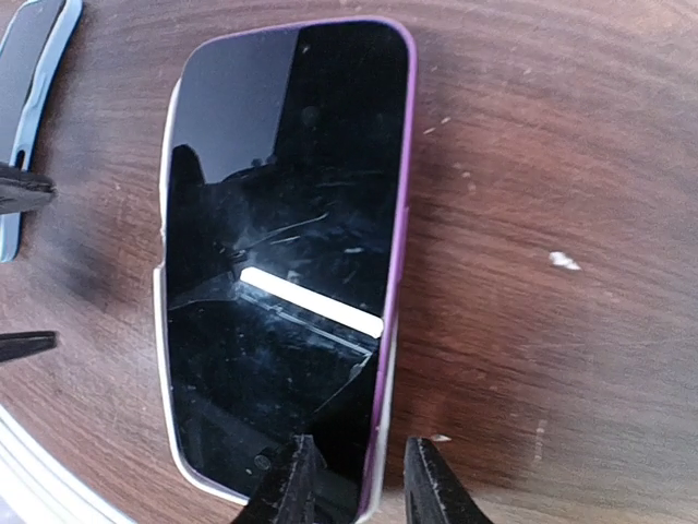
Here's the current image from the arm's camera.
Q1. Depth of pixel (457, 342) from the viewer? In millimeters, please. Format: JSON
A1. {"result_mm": 101}

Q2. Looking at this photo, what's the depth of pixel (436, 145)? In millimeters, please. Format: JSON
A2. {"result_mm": 99}

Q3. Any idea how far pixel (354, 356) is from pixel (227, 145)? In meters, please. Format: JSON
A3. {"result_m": 0.065}

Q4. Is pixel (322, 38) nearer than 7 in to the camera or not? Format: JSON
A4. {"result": true}

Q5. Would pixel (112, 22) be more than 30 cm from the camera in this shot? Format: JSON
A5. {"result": false}

